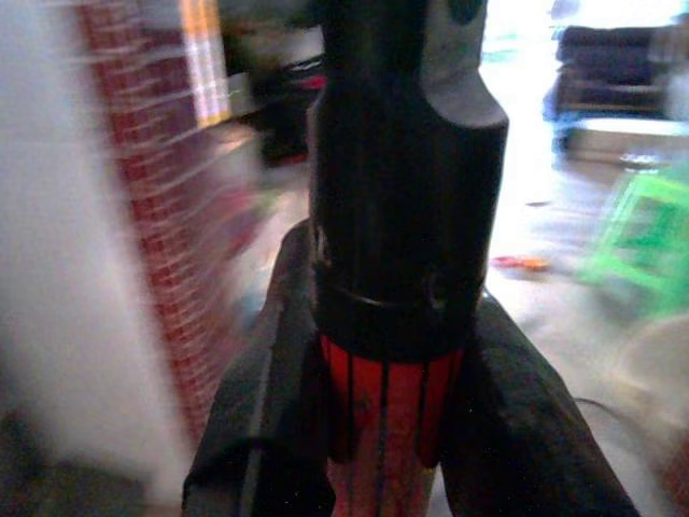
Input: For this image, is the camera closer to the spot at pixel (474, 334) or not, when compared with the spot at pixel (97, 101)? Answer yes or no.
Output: yes
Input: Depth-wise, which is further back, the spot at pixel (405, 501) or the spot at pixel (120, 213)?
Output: Between the spot at pixel (405, 501) and the spot at pixel (120, 213), the more distant from the lens is the spot at pixel (120, 213).
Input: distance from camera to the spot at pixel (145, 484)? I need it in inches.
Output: The spot at pixel (145, 484) is at a depth of 33.3 inches.
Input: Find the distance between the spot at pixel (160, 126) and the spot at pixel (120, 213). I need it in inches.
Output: Measured point to point, the spot at pixel (160, 126) and the spot at pixel (120, 213) are 4.6 inches apart.
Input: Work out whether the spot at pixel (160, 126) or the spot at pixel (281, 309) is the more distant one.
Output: Of the spot at pixel (160, 126) and the spot at pixel (281, 309), the one sitting further away is the spot at pixel (160, 126).
